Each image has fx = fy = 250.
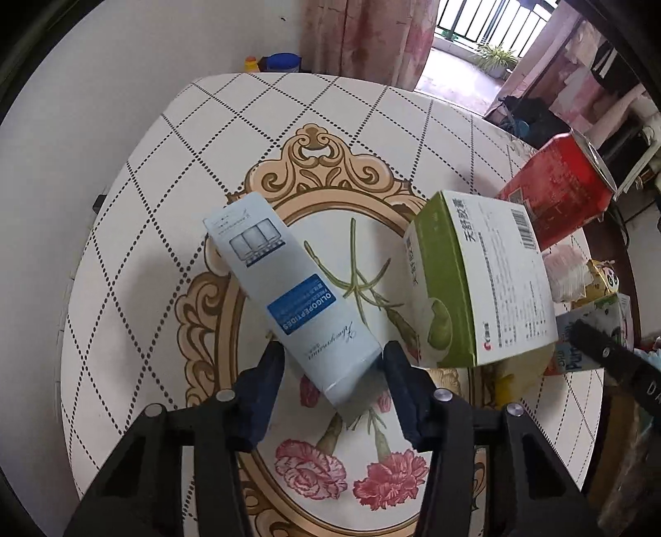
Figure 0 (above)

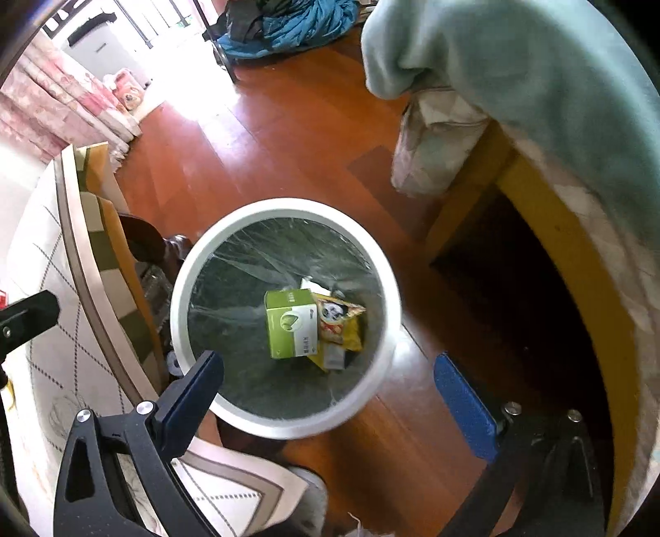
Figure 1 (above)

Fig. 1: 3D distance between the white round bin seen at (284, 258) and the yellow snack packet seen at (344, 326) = 0.127 m
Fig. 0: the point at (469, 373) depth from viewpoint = 0.140 m
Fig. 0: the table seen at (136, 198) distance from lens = 0.151 m
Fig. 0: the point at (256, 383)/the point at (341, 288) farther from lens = the point at (341, 288)
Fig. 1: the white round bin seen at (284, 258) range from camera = 0.355 m
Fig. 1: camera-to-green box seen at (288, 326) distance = 0.341 m
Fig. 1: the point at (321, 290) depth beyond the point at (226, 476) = 0.244 m
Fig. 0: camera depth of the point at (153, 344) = 0.124 m
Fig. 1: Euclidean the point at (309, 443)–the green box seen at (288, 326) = 0.288 m
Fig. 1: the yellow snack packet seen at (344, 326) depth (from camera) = 0.354 m
